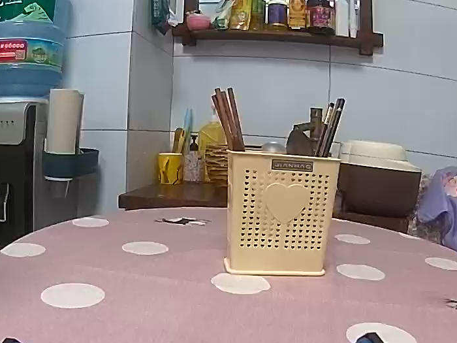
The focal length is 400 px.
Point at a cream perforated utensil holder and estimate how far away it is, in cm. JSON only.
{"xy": [281, 213], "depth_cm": 48.6}
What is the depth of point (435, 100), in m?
1.233
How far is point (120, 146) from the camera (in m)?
1.146
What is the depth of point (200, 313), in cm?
38.7
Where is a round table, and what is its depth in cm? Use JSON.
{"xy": [164, 328], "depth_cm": 35.4}
